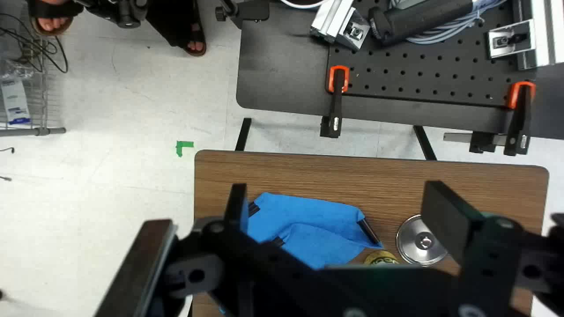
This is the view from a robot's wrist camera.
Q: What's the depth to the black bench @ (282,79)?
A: about 0.554 metres
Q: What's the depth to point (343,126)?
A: about 1.390 metres
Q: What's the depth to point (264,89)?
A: about 0.560 metres
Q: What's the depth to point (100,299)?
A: about 1.623 metres
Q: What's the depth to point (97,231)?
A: about 1.585 metres
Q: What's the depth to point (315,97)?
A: about 0.550 metres
